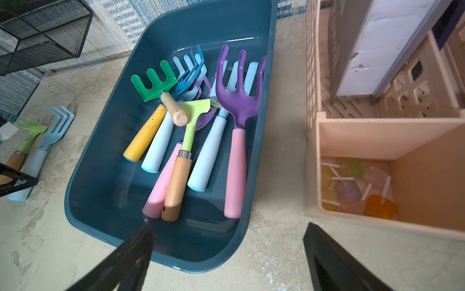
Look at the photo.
With x increasing rightward, is the step dx from the image centre to the peach file organiser at [352, 135] positive?
Answer: Yes.
Would the peach file organiser at [352, 135] be on the left or right hand side of a person looking over the camera's shoulder?
Answer: Right.
